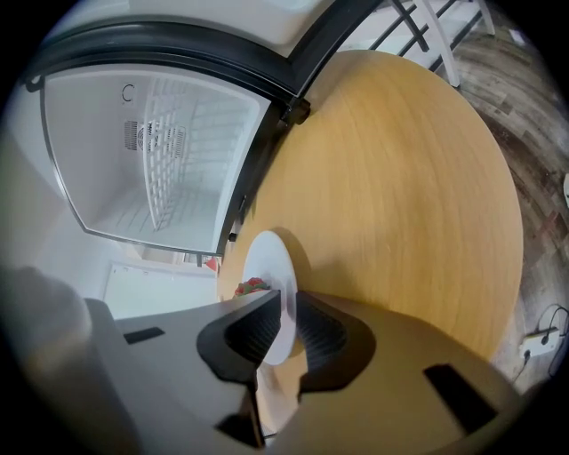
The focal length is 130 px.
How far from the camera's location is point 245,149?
0.18 meters

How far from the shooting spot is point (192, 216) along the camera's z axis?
14.17 inches

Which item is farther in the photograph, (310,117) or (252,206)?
(252,206)

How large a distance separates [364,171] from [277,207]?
0.372 ft

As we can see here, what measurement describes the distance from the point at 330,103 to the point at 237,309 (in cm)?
19.6

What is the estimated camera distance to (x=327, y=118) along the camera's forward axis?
111mm

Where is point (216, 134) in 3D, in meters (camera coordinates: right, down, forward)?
(-0.192, -0.244, 0.294)

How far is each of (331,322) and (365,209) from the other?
0.225 feet

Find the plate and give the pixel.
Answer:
[264, 259]

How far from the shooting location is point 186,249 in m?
0.31

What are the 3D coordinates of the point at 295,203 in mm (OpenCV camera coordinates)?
(8, -23, 138)

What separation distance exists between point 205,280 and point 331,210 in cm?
219.7

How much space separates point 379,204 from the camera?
0.219 feet

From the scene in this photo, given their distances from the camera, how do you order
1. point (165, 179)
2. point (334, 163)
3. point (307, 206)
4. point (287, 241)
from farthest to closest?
point (165, 179) > point (287, 241) > point (307, 206) > point (334, 163)

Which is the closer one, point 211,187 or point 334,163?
point 334,163

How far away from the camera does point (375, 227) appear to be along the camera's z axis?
2.63 inches

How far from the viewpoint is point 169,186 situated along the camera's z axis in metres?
0.36

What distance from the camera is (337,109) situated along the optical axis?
10.0 centimetres
